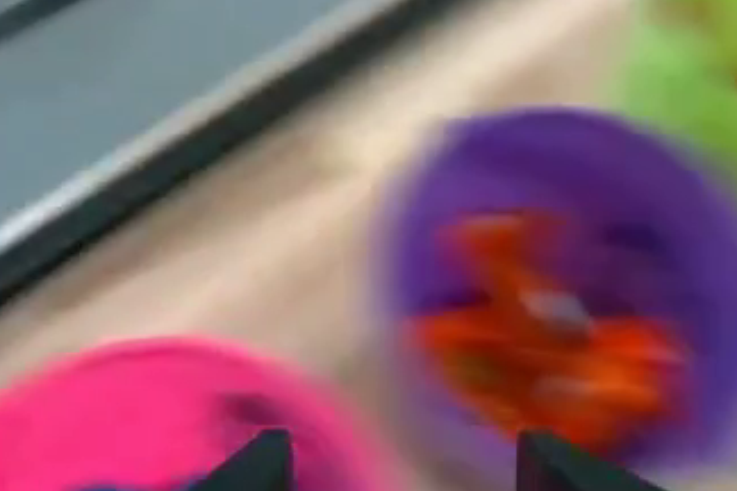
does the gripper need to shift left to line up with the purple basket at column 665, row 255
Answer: No.
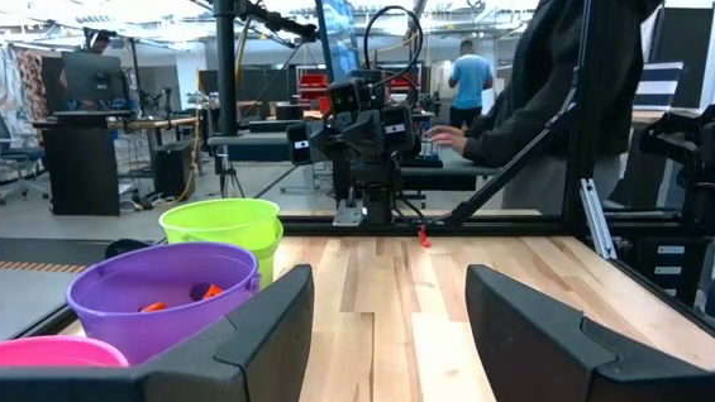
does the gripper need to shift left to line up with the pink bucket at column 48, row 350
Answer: Yes.
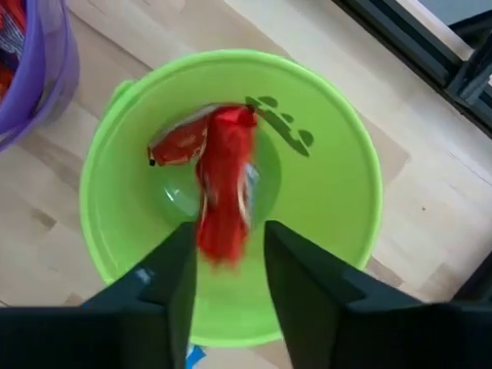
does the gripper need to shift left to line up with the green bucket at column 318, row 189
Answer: No.
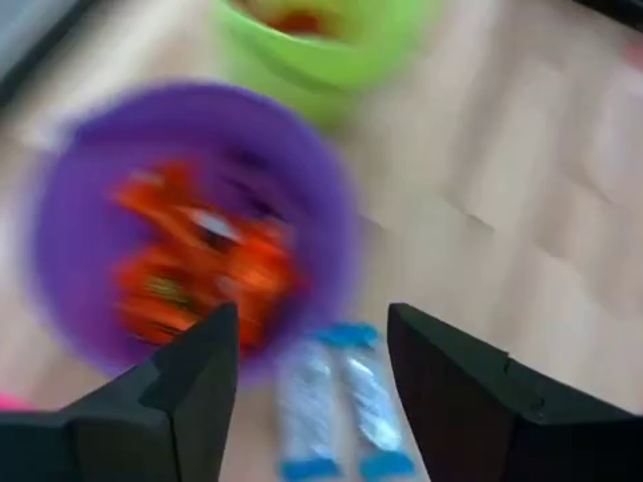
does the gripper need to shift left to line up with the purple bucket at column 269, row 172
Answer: Yes.
